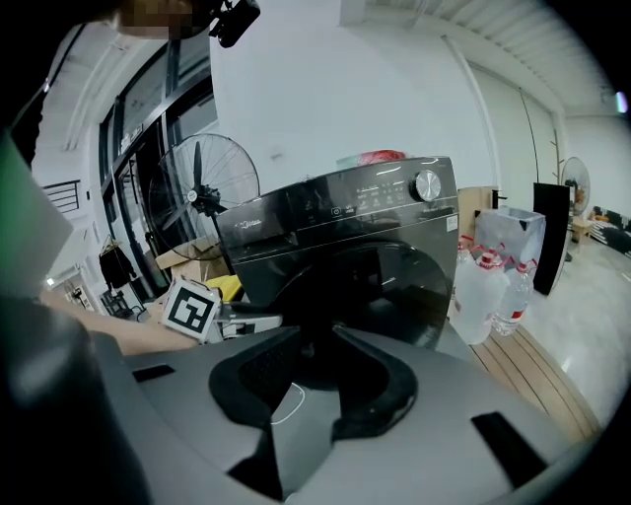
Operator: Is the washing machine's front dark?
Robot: Yes, it's black.
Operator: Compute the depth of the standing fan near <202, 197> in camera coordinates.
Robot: 71.8cm
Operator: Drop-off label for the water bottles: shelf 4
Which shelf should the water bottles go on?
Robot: Shelf 4.
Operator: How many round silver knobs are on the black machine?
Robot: One knob.
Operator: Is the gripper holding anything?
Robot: No, its black jaws are open and appear empty.
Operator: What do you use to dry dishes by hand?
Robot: A dish towel.
